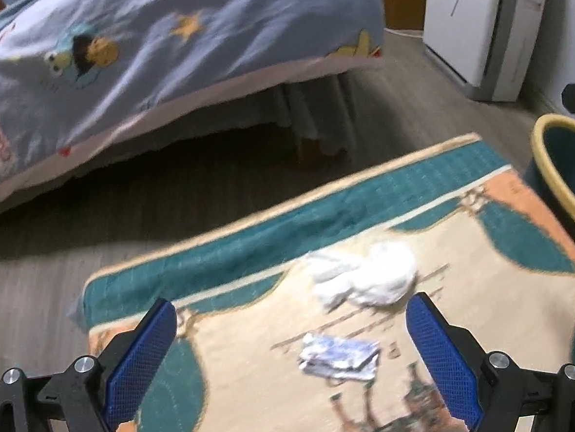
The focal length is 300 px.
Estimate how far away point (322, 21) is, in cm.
32.0
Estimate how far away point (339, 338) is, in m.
0.220
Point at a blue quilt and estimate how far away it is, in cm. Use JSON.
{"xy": [98, 59], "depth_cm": 35.2}
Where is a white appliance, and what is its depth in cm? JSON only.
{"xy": [491, 59], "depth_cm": 65.7}
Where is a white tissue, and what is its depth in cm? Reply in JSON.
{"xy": [380, 279], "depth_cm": 23.2}
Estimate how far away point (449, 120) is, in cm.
72.7
